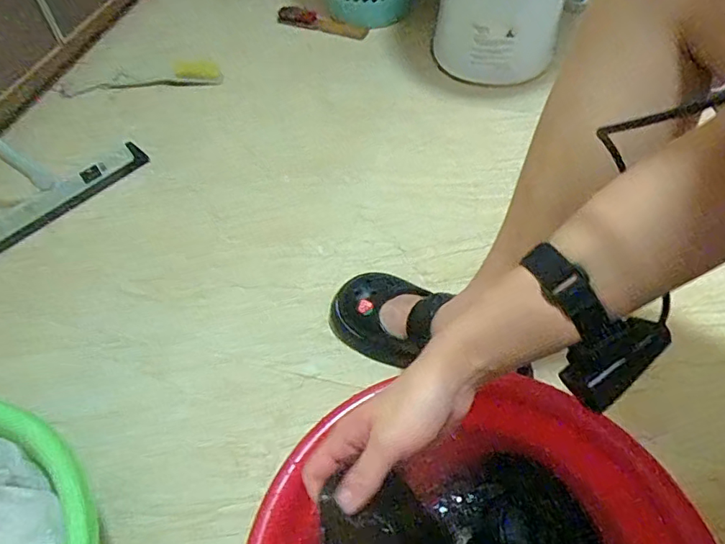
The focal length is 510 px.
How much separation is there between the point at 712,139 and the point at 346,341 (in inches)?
17.89

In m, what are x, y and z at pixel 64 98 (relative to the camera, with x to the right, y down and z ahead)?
(-0.562, -0.326, 0.958)

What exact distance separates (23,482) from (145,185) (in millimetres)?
507

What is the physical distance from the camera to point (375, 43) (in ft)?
3.564

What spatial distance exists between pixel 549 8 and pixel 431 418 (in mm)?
836

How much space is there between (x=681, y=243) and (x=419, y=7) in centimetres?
94.3

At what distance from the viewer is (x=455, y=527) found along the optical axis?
46.2 centimetres

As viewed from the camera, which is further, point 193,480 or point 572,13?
point 572,13

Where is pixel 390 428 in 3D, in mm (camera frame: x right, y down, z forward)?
(18, 100, 325)

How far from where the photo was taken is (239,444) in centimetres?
58.3

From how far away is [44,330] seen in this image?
26.26 inches

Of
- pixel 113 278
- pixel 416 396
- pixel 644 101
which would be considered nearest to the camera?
pixel 416 396

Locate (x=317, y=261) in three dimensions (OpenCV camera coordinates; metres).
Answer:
(-0.066, -0.015, 0.741)

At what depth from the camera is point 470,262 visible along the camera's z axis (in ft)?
2.390

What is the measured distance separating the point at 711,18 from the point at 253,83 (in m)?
0.819

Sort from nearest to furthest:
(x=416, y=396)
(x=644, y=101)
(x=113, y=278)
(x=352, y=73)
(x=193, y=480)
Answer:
1. (x=416, y=396)
2. (x=644, y=101)
3. (x=193, y=480)
4. (x=113, y=278)
5. (x=352, y=73)

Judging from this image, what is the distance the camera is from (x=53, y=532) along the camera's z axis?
0.441 meters

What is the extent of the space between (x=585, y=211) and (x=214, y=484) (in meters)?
0.468

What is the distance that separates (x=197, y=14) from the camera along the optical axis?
1.167 meters

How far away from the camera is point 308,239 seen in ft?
2.505

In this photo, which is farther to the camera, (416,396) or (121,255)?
(121,255)

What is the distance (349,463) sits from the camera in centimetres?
34.1

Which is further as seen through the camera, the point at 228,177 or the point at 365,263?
the point at 228,177
